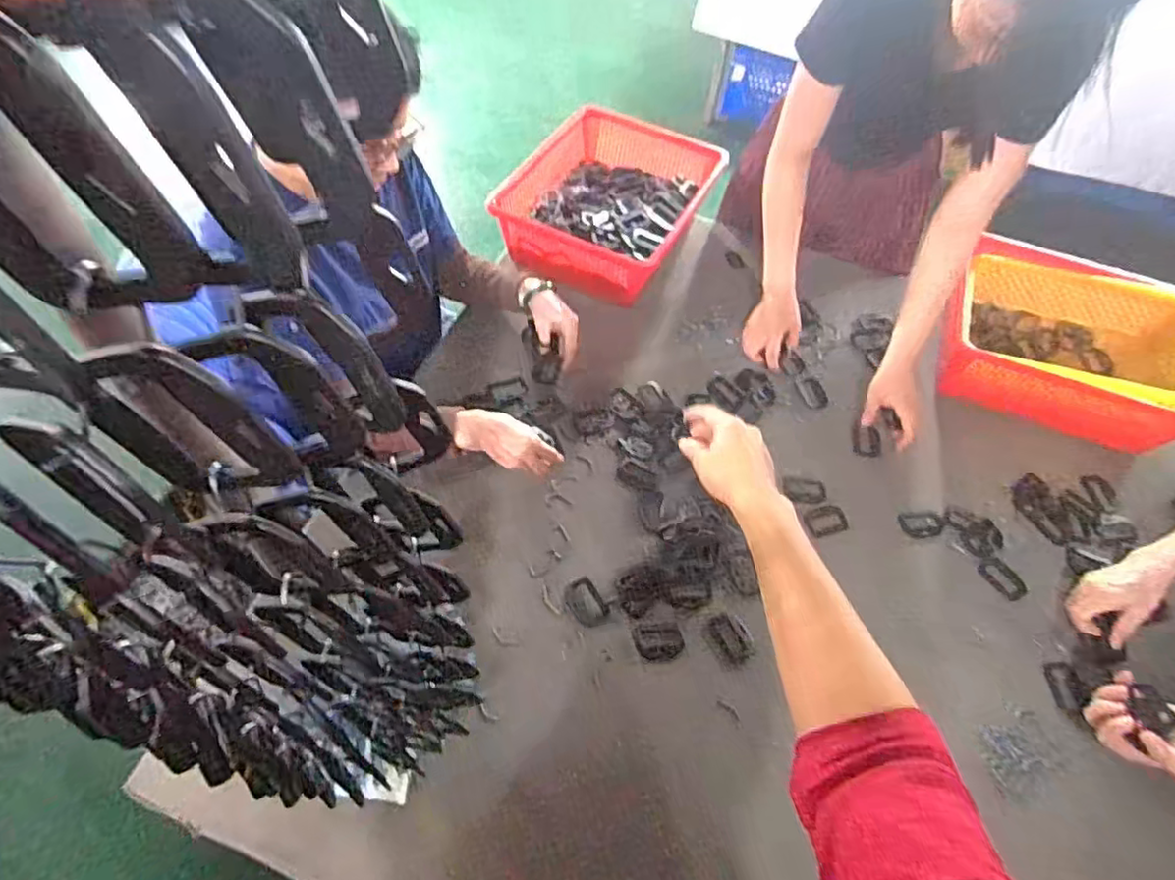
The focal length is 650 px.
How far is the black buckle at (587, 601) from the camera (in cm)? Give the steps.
Edges: (570, 582), (602, 623)
True size: about 6.7 cm
Apparent size = sqrt((602 - 570)^2 + (623 - 582)^2) = 52 px
Depth = focal length * true size / apparent size = 650 * 6.7 / 52 = 83.8 cm
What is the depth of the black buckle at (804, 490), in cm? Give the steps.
Edges: (782, 489), (826, 491)
True size: about 6.6 cm
Apparent size = sqrt((826 - 782)^2 + (491 - 489)^2) = 44 px
Depth = focal length * true size / apparent size = 650 * 6.6 / 44 = 97.5 cm
